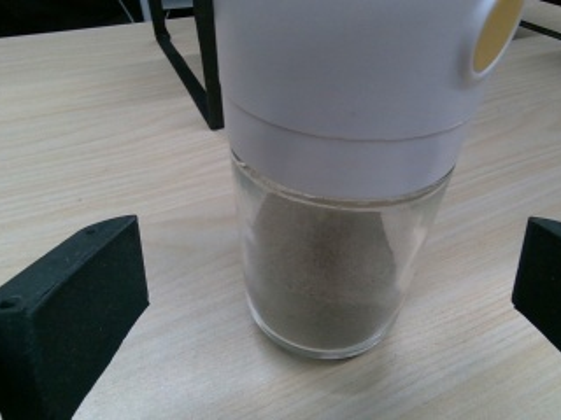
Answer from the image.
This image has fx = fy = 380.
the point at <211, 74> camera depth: 0.28 metres
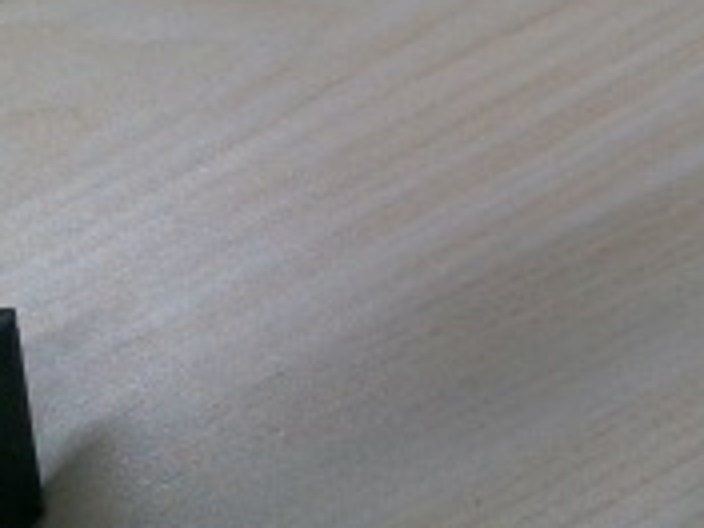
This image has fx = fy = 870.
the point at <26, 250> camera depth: 0.16 metres
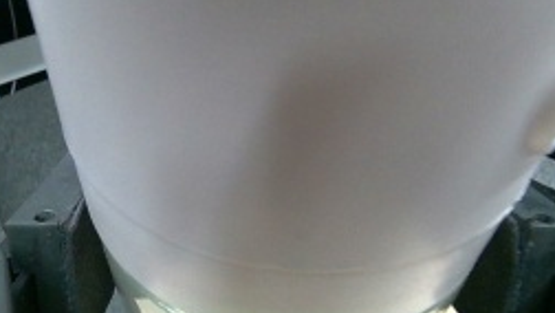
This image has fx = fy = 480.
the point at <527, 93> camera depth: 0.05 metres
